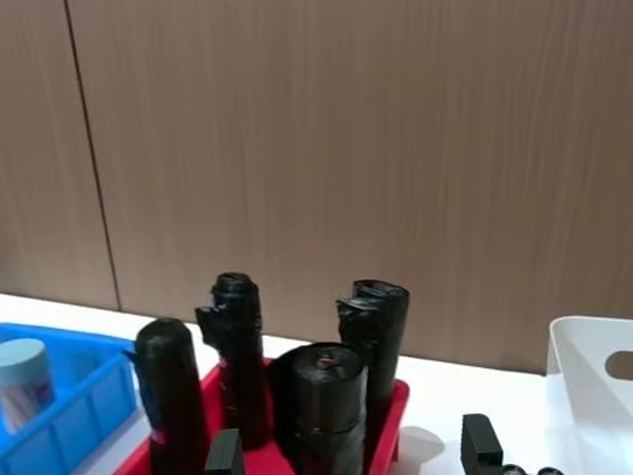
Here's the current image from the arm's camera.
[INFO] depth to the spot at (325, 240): 618 millimeters
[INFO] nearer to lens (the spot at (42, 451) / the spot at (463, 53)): The spot at (42, 451)
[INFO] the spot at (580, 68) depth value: 477 millimeters
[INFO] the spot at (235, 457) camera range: 146 millimeters
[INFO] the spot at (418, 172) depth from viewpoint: 558 millimeters
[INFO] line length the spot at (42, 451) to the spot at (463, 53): 500 millimeters
